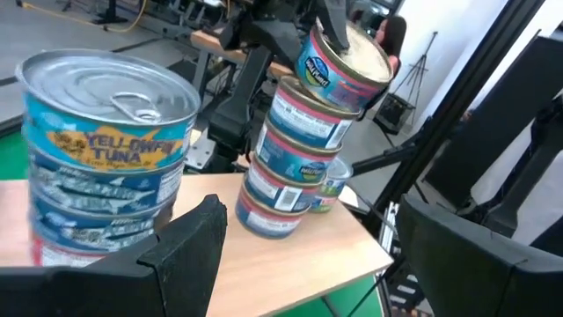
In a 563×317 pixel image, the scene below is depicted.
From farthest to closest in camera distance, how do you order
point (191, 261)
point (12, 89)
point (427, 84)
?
point (427, 84) > point (12, 89) > point (191, 261)

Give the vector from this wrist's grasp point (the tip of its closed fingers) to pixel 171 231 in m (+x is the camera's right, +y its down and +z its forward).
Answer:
(-0.040, -0.001, -0.035)

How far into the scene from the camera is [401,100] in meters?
4.595

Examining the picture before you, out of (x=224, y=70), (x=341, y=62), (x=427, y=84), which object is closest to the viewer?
(x=341, y=62)

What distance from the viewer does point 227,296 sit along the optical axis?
25.1 centimetres

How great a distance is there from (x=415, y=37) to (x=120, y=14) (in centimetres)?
461.6

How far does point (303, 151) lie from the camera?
272 millimetres

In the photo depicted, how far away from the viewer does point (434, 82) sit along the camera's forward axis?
469.1 centimetres

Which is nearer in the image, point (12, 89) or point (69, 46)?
point (12, 89)

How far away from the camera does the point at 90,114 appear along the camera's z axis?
0.133 meters

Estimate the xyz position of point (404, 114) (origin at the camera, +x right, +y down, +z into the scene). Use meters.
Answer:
(1.928, -0.759, 4.562)

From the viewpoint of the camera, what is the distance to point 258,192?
304 millimetres

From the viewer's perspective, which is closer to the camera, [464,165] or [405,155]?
[405,155]

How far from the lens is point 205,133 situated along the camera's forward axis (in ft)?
2.375

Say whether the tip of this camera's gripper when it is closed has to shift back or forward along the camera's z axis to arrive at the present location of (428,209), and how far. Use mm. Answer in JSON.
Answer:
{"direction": "back", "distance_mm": 20}

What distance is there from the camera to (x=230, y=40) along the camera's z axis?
31.1cm

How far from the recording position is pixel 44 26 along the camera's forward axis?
2.988 m

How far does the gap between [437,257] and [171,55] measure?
4.125 m

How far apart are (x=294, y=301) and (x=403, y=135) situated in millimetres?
4855

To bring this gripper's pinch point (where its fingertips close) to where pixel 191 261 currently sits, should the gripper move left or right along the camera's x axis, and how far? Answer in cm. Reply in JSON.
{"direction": "left", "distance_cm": 3.4}

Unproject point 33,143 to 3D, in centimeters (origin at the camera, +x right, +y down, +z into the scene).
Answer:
(-12.5, -0.9, 14.0)

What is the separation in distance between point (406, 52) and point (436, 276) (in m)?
5.450

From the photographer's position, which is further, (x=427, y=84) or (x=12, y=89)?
(x=427, y=84)

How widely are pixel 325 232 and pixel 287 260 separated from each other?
0.269 feet

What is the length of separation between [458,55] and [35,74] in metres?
5.409

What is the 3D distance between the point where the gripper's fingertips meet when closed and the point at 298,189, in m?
0.184

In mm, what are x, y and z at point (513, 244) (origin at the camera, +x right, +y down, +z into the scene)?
(54, 19, 66)
